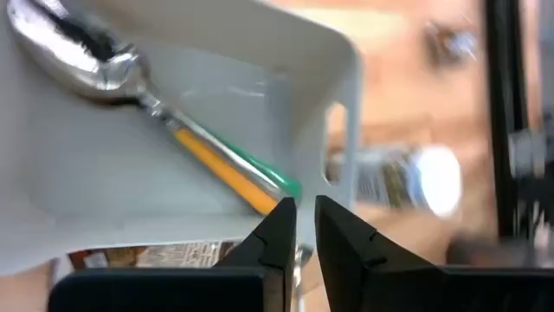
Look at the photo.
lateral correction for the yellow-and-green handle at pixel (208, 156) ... left
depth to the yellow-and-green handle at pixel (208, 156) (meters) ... 0.19
